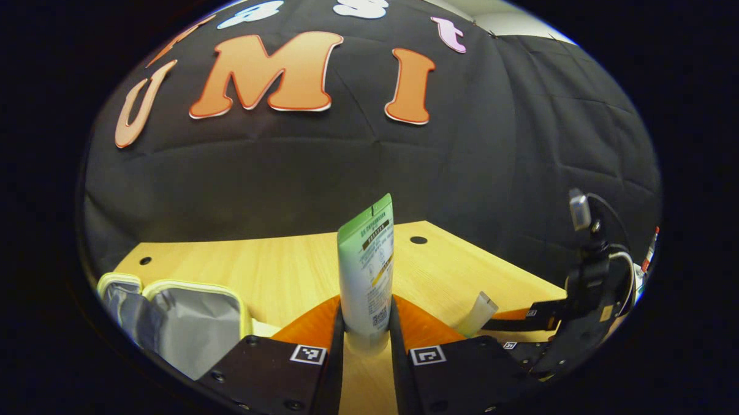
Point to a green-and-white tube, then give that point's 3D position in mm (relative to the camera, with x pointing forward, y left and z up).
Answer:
(366,269), at (91, 1, -34)

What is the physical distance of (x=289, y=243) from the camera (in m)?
0.50

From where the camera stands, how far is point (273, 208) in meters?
0.48

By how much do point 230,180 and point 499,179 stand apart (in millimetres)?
750

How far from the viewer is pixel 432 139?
0.55 meters

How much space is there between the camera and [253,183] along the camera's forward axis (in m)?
0.43

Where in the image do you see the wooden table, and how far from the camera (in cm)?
(271, 262), 40.2 cm

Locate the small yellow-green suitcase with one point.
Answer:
(186, 320)

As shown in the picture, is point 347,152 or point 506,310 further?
point 347,152

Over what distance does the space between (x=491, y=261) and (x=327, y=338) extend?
1.649 feet

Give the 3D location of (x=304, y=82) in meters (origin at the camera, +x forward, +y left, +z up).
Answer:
(0.363, 0.160, 0.350)

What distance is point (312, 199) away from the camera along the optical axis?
51.2 cm

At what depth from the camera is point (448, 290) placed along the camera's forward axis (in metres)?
0.33

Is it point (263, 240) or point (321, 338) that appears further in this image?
point (263, 240)

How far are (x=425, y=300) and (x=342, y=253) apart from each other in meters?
0.30

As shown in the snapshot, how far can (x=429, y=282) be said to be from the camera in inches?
14.07

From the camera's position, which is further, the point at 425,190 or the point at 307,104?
the point at 425,190

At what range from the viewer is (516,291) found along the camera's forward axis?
299 mm

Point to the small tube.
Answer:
(480, 312)

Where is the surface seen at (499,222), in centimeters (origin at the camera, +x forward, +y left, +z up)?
(54.6, -43.4, -5.6)

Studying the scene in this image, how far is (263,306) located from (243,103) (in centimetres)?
50.1
